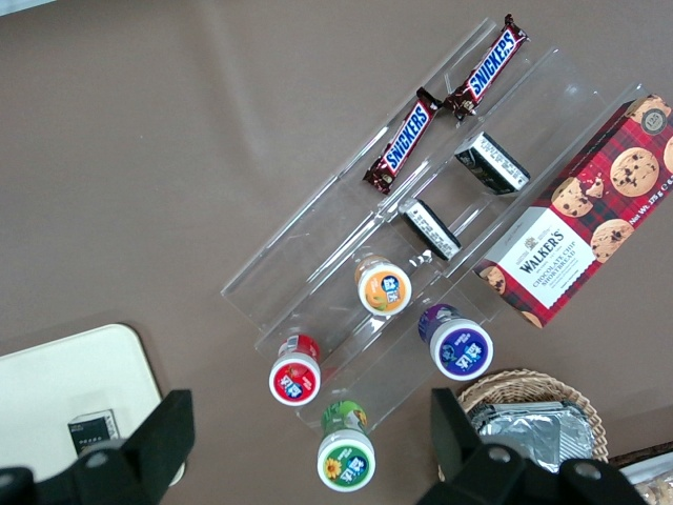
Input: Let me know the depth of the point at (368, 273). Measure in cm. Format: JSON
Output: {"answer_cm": 40}
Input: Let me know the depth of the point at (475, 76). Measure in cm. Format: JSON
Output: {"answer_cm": 50}
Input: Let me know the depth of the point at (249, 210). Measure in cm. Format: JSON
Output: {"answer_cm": 57}
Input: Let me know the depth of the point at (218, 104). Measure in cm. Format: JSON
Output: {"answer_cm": 56}
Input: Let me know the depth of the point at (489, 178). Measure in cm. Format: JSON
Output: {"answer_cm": 45}
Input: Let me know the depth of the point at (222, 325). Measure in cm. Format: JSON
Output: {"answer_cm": 59}
